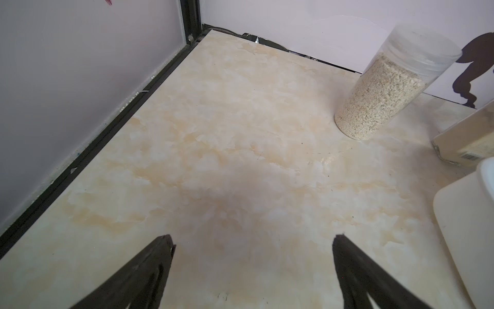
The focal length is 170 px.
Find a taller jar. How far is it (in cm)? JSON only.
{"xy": [415, 54], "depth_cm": 16.5}
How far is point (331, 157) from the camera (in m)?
0.229
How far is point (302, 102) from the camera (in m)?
0.282
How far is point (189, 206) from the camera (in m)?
0.172
